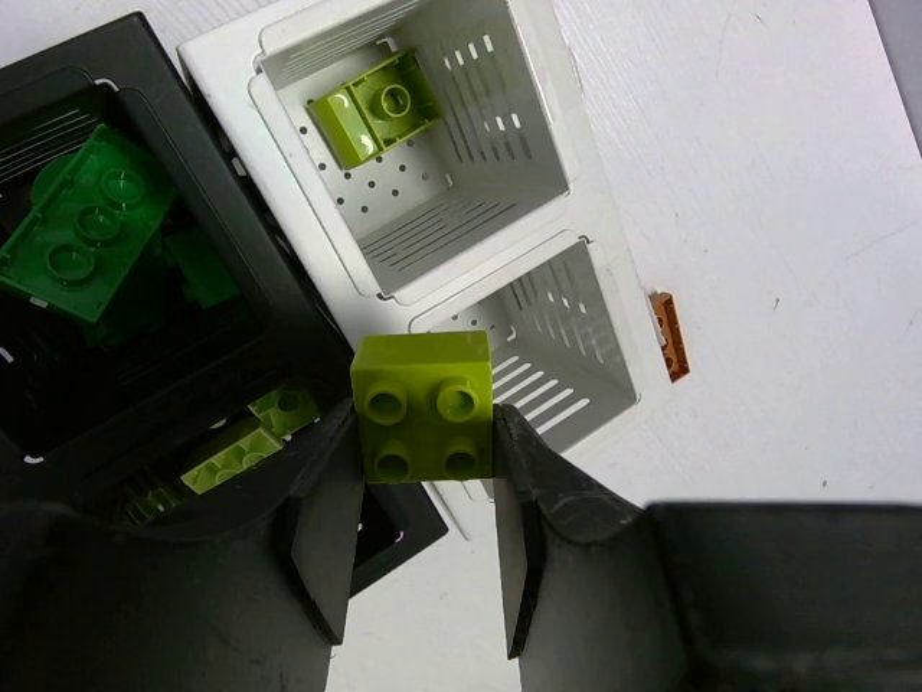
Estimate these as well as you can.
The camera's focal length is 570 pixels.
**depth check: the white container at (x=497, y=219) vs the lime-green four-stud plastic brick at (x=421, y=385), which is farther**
the white container

